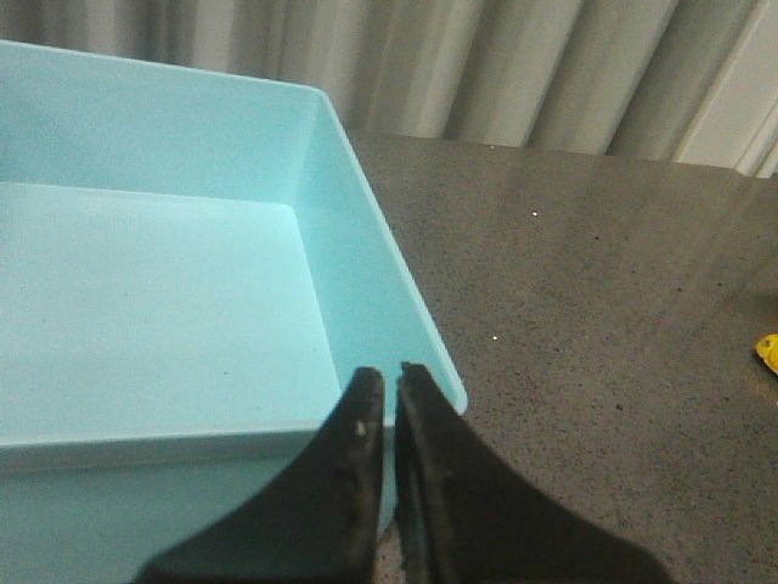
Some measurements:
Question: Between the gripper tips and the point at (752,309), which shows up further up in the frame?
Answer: the point at (752,309)

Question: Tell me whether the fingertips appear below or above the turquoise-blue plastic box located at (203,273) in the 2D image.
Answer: below

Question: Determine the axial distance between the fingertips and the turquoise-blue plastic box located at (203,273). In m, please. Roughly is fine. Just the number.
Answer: 0.28

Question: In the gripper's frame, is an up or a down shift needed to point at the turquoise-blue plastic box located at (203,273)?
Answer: down

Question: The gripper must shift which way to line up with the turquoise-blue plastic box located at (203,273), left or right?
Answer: left

